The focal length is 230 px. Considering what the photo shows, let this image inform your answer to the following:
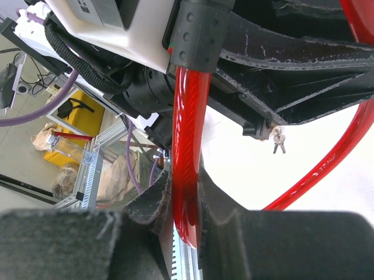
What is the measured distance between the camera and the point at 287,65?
0.344ft

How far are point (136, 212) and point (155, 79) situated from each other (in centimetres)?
13.1

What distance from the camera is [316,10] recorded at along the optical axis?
0.359 feet

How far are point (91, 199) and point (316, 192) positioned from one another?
706 mm

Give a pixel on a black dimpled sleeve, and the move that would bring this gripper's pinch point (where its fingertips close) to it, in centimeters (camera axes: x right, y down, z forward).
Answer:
(201, 35), offset (0.7, -5.8, -6.4)

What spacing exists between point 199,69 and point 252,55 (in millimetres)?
30

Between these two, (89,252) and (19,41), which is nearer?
(89,252)

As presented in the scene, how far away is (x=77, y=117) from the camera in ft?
8.735

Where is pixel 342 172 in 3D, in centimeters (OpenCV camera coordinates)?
(25.2, 5.0, 36.7)

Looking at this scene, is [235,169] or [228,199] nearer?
[228,199]

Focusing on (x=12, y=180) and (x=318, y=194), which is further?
(x=12, y=180)

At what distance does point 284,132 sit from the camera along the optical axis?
0.467 meters

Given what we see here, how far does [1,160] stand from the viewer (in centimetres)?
214.8

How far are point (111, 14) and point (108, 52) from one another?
8.3 centimetres

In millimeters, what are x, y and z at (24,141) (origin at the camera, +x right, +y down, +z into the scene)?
(-1741, -2, 2403)

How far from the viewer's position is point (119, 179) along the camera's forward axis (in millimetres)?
1021

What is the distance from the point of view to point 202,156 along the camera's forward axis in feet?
1.860

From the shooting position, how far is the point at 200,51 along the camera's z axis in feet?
0.285
